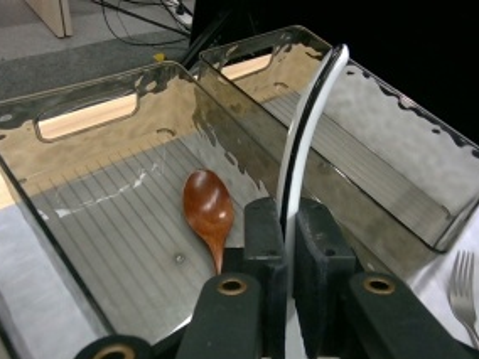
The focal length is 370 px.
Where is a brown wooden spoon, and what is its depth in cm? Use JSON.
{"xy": [206, 198], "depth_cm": 29.2}
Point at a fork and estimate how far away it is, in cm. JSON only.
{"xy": [462, 273], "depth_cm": 34.1}
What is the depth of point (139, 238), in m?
0.283
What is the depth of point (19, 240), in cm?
26.0
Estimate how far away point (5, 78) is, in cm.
123.2
